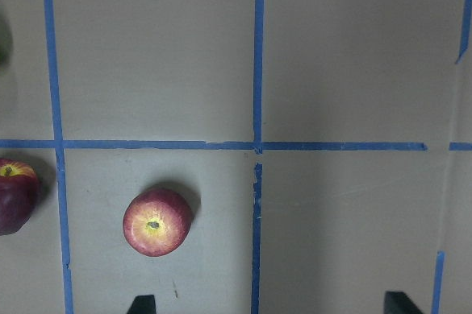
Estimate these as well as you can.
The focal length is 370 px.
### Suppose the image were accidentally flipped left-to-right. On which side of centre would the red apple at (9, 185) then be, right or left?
right

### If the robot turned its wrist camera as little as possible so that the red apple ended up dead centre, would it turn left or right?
left

